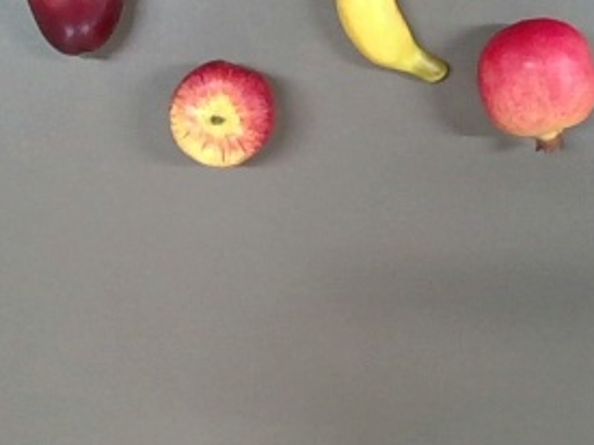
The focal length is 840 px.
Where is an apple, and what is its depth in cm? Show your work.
Position in the image: (221, 104)
Opposite edges: (222, 61), (222, 165)
Apparent span = 165 - 61 = 104 px
Real span ~ 6.8 cm
Distance from the camera = focal length * real span / apparent span = 840 * 6.8 / 104 = 54.9 cm
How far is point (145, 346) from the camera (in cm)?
64.5
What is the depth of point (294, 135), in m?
0.61
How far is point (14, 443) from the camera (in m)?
0.67
